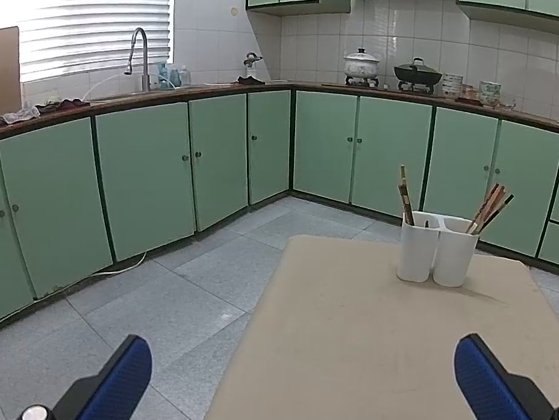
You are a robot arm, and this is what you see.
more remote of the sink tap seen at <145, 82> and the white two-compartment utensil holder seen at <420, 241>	The sink tap.
